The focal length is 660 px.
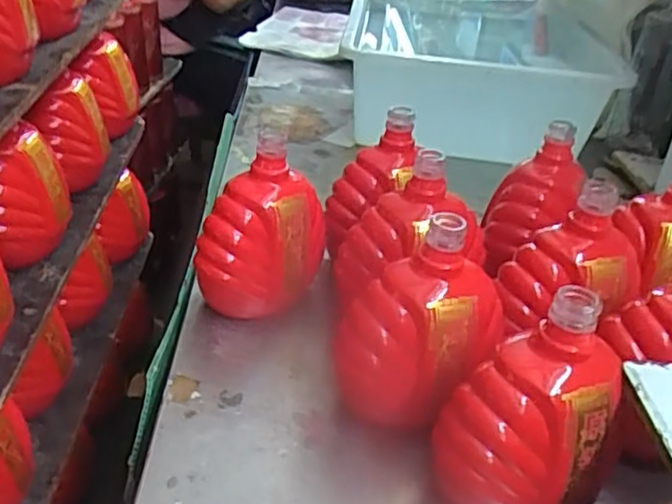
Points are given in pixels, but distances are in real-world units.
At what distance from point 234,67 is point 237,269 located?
88.6 centimetres

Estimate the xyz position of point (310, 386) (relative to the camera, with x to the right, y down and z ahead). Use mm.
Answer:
(-22, 114, 558)

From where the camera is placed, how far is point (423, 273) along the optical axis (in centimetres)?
48.4

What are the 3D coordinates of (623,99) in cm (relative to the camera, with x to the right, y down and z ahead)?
(39.5, -21.2, 97.6)

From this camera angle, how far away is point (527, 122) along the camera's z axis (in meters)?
0.941

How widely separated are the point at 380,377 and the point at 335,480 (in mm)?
82

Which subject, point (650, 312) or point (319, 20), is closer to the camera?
point (650, 312)

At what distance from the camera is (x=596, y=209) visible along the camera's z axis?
545mm

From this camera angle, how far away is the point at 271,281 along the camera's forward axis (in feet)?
1.929

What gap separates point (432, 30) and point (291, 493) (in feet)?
3.461

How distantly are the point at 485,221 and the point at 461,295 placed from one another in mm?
229

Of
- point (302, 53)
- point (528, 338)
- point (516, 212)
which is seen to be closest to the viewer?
point (528, 338)

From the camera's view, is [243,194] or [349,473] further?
[243,194]

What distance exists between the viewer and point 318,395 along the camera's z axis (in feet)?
1.829

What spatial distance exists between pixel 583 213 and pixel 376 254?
166mm

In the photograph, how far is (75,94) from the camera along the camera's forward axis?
0.691m

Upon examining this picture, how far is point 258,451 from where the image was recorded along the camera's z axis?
19.17 inches

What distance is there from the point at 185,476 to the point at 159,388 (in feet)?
0.294

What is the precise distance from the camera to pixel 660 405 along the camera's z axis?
0.401 metres

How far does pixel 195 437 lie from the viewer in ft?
1.602

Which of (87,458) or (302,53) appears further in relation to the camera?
(302,53)

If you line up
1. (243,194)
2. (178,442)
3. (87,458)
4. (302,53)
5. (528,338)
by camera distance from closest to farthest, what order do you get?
(528,338)
(178,442)
(243,194)
(87,458)
(302,53)

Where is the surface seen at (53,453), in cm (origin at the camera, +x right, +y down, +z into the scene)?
(-29.1, 20.8, 65.5)
